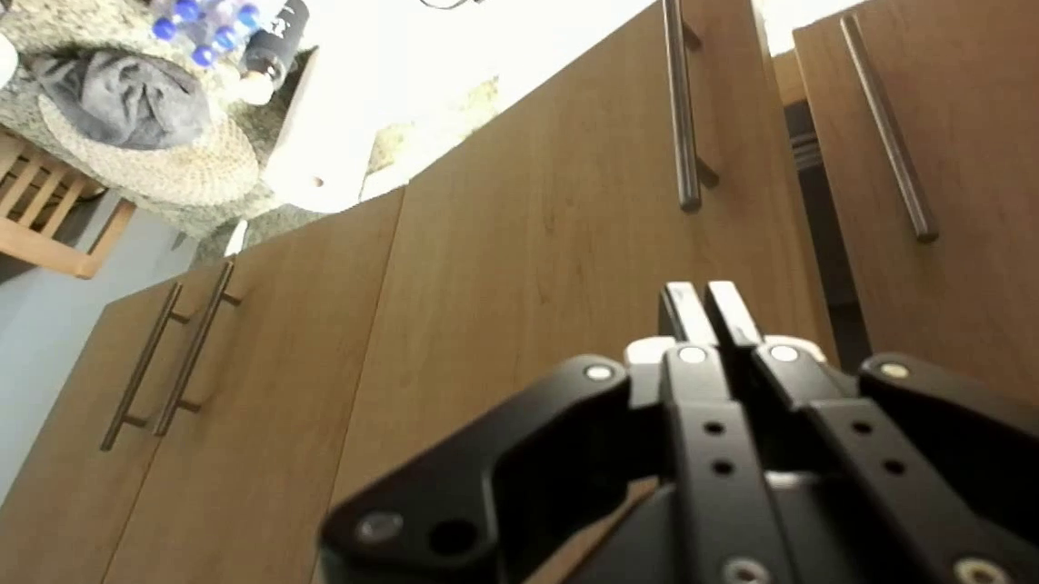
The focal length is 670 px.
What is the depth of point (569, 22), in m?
1.158
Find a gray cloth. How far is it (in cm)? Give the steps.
Pixel: (131, 100)
Endpoints: (45, 91), (208, 107)
Size in the image = √((208 - 45)² + (107 - 91)²) = 164 px
Physical size ≈ 27.6 cm
Distance from the camera = focal length × physical size / size in the image = 670 × 27.6 / 164 = 112.8 cm
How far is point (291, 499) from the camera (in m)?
0.518
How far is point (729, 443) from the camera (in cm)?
9.5
